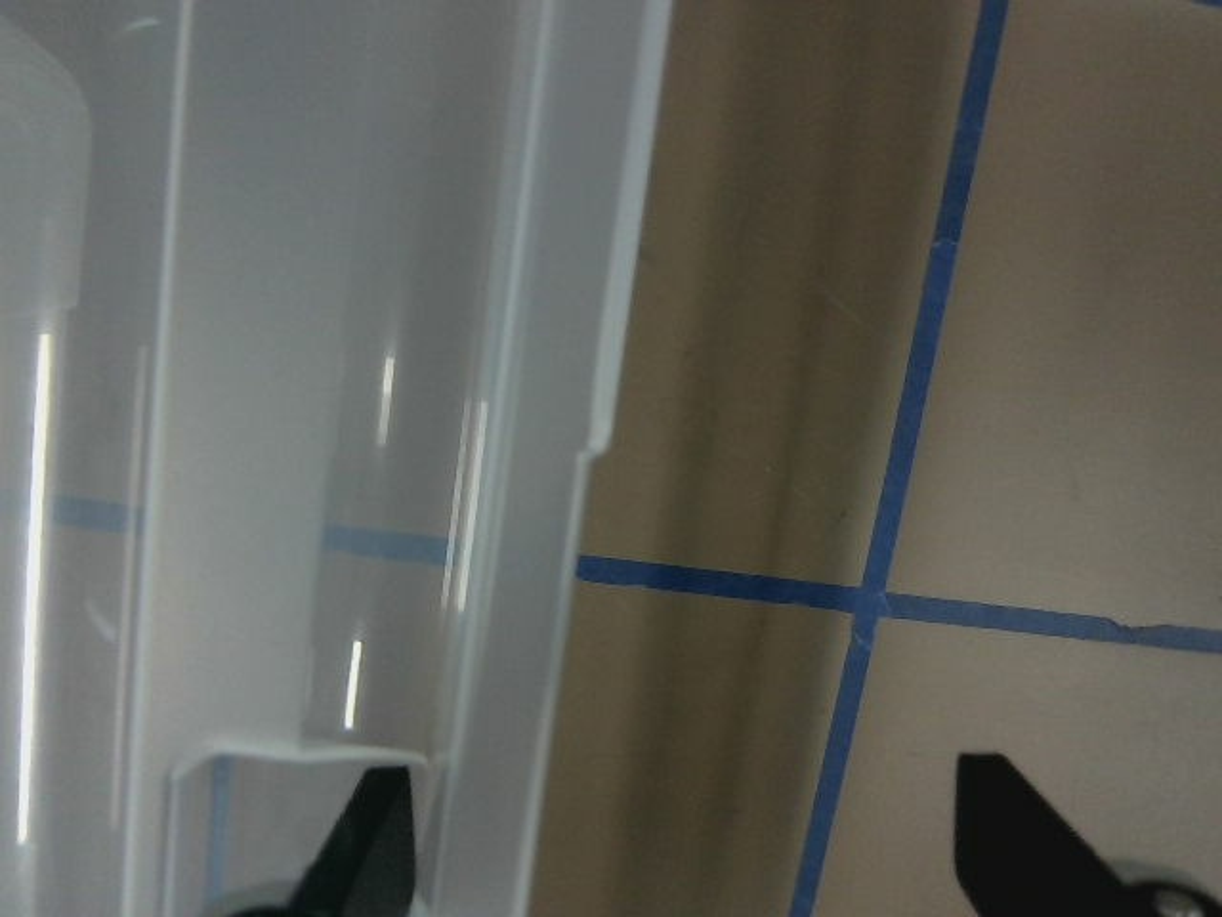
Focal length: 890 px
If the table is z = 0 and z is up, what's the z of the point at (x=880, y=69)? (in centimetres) Its height is 0 cm.
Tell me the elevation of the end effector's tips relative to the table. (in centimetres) The tips are 17 cm up.
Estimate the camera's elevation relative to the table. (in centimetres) It's 31 cm up.
